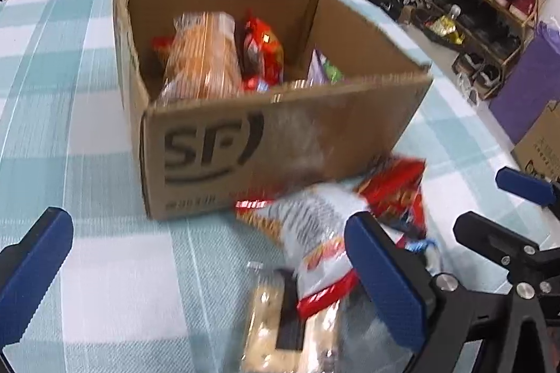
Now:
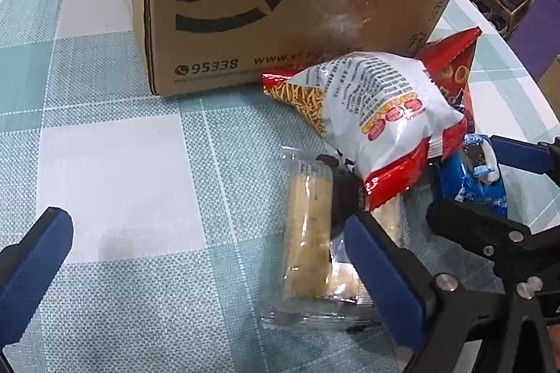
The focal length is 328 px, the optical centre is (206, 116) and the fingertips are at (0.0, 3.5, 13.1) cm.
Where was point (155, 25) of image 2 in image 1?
[149, 183]
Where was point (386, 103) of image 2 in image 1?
[323, 244]
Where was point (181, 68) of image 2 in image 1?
[171, 204]
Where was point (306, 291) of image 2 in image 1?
[257, 370]
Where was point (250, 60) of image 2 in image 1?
[225, 196]
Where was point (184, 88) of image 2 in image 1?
[174, 214]
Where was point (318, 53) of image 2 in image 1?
[283, 185]
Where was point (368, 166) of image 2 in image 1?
[303, 290]
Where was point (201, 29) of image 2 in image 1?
[185, 182]
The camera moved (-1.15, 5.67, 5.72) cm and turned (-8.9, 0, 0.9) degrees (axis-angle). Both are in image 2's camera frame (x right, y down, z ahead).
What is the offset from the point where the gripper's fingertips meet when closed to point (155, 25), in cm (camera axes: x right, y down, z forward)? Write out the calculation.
In image 1: (149, 183)
Lens distortion: small
With the camera's turn undone = (149, 183) rotated by (8.9, 0, -0.9) degrees = (151, 132)
Disparity in y = 132 - 25 = 107 px
Pixels from centre = 132 - 116 = 16 px
Depth = (focal length * move down - pixels from centre * move ahead) / disparity = (328 * 5.67 - 16 * 5.72) / 107 = (1859.76 - 91.52) / 107 = 1768.24 / 107 = 16.5 cm
Right of the camera ≈ -2.7 cm
Down from the camera ≈ -4.8 cm
Offset = (right, down, depth) - fingertips = (-2.7, -4.8, 16.5) - (0.0, 3.5, 13.1) = (-2.7, -8.3, 3.4) cm
Would the fingertips close on that exact spot? no
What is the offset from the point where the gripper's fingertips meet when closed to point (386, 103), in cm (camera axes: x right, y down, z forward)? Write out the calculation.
In image 1: (323, 244)
Lens distortion: too large to triangulate
Depth ≈ 14.7 cm
Right of the camera ≈ 9.1 cm
Down from the camera ≈ -0.7 cm
Offset = (right, down, depth) - fingertips = (9.1, -0.7, 14.7) - (0.0, 3.5, 13.1) = (9.1, -4.2, 1.6) cm
Would the fingertips close on that exact spot? no
